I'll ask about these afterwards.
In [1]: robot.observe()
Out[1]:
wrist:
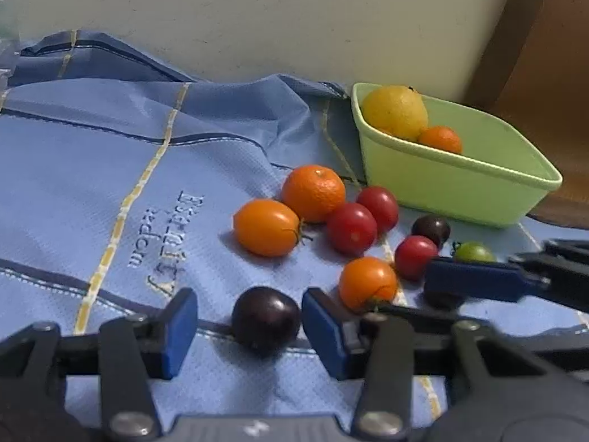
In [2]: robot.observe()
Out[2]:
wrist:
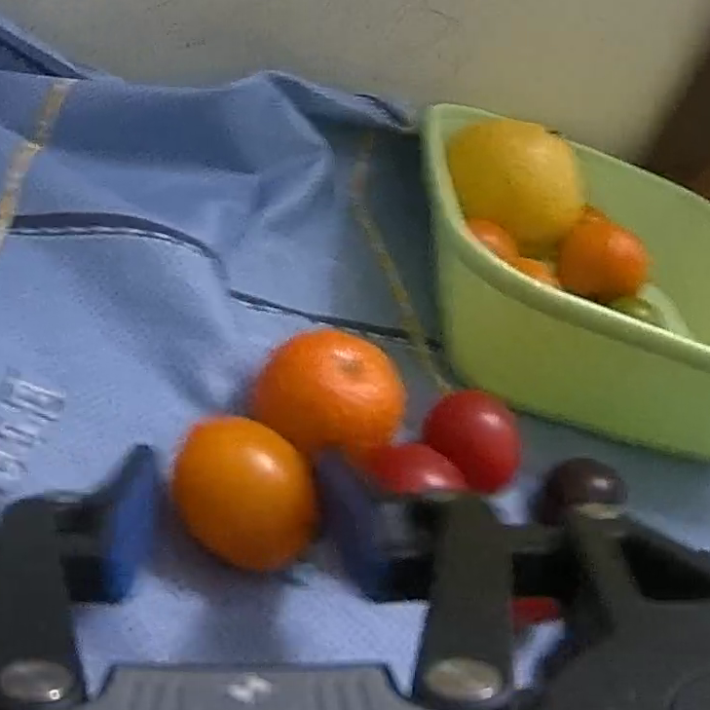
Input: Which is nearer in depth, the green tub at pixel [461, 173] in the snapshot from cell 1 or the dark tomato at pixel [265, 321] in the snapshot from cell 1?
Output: The dark tomato
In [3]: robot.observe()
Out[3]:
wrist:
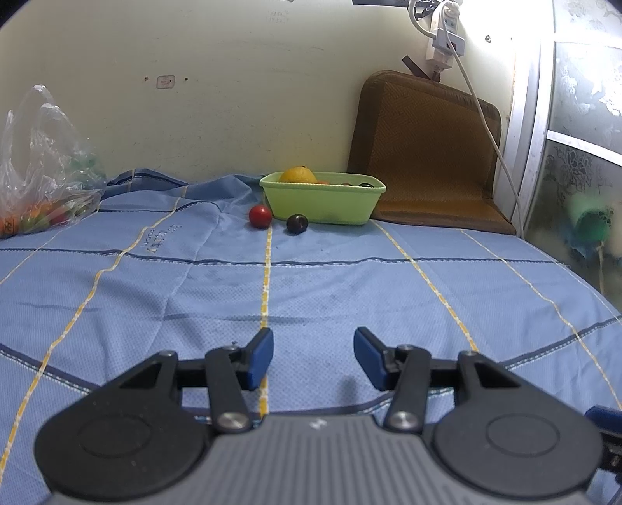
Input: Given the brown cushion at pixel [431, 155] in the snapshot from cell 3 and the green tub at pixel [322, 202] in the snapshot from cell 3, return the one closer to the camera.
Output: The green tub
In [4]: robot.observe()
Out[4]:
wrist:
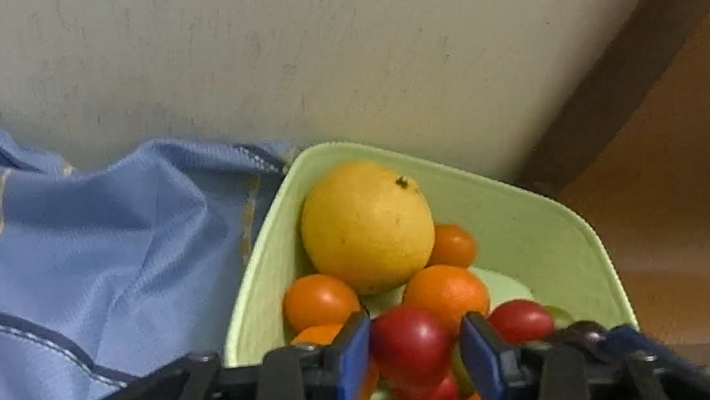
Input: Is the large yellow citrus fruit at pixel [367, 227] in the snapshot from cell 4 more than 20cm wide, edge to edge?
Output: Nope
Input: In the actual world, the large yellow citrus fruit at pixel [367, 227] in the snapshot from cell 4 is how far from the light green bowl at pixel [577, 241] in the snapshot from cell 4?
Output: 12.6cm
